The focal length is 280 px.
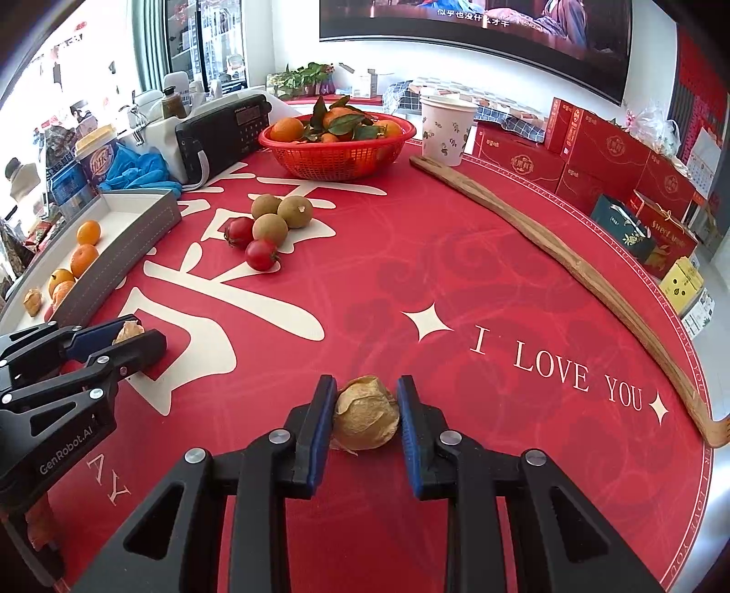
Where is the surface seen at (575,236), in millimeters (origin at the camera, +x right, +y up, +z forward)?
(214, 78, 225)

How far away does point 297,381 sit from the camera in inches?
5.14

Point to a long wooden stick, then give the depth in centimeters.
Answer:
(561, 260), 18.8 centimeters

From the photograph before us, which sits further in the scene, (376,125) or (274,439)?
(376,125)

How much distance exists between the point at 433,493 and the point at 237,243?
0.191 m

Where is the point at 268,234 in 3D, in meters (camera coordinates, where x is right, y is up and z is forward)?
(-0.067, 0.053, 0.179)

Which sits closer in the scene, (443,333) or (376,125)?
(443,333)

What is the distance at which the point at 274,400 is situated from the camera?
0.407 ft

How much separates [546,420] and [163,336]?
0.701 feet

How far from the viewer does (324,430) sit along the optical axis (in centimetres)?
8.5

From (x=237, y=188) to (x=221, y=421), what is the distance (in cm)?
25.1

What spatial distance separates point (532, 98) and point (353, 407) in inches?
73.85

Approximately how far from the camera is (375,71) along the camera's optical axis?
1254 millimetres

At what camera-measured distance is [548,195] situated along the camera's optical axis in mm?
281

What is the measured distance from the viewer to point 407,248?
0.194 meters

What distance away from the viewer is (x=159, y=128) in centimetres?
21.5

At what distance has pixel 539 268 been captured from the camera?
0.616 ft

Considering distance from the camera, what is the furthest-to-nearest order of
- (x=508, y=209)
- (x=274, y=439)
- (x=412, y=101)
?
(x=412, y=101)
(x=508, y=209)
(x=274, y=439)
